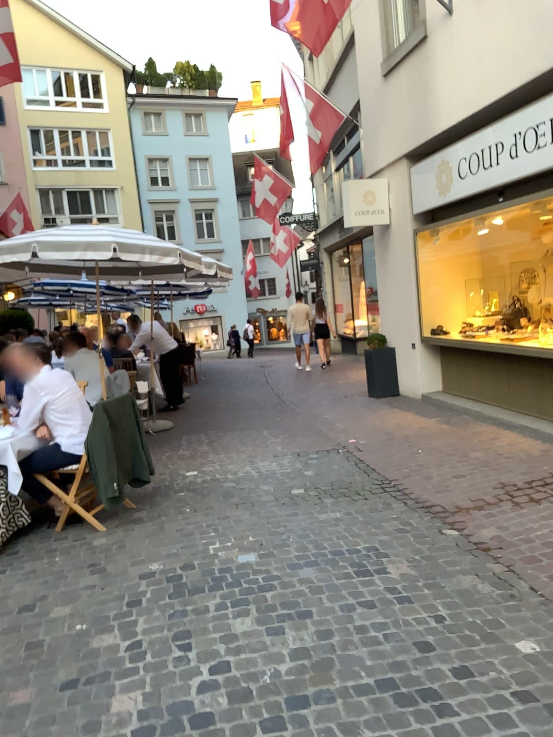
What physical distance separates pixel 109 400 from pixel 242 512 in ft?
4.03

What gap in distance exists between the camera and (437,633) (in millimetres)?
2625

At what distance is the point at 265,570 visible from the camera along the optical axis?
10.9 feet

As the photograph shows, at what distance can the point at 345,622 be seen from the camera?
9.04 feet

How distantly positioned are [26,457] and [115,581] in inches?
51.0

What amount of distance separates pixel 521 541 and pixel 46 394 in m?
3.23

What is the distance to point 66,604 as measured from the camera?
3158 millimetres

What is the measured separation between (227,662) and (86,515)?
1.95 m

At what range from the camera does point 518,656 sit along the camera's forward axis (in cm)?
244

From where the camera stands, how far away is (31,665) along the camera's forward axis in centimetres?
262

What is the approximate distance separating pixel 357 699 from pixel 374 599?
756 mm

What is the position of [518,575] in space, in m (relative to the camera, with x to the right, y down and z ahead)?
(1.25, 1.11, 3.17)

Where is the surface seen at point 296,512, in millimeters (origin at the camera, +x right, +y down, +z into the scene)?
(148, 1049, 4246)

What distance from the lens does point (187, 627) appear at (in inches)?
110

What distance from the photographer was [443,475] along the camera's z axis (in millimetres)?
4793

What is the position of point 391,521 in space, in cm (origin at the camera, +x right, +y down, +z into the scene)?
(76, 105, 400)

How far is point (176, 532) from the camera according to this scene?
4016 millimetres
